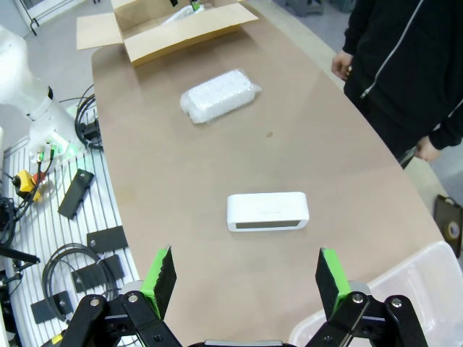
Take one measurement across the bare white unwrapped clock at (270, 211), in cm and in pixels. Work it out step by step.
Actual size ~ 13.3 cm
Edge pixels: (226, 213), (308, 210)
Size in pixels = sqrt((308 - 226)**2 + (213 - 210)**2) = 82 px
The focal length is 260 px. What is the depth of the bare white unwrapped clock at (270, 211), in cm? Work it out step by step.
Depth = focal length * actual size / size in pixels = 260 * 13.3 / 82 = 42.2 cm
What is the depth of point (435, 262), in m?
0.360
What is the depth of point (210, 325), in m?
0.404
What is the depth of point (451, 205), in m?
1.353
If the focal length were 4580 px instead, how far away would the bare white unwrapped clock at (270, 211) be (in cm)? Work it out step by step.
Depth = focal length * actual size / size in pixels = 4580 * 13.3 / 82 = 742.9 cm
